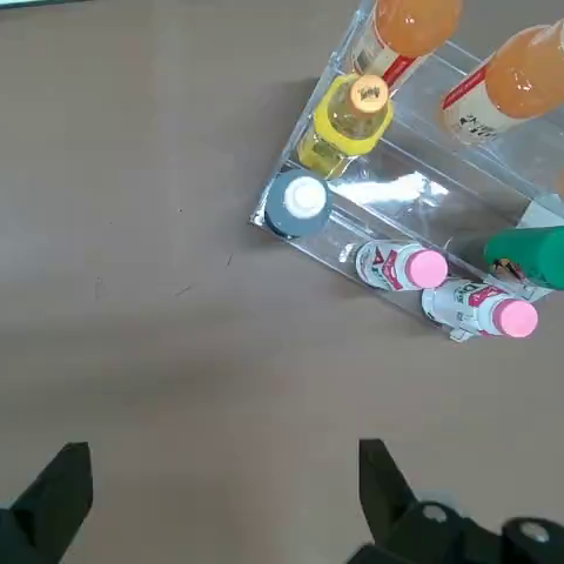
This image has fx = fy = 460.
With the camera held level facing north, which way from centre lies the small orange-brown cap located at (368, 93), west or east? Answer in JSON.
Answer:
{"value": "east"}
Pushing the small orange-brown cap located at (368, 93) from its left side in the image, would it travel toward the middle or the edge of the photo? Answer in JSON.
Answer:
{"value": "the edge"}
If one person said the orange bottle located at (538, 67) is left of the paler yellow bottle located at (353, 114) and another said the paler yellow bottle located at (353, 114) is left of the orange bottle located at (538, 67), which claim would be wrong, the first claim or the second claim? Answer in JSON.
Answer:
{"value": "the first claim"}
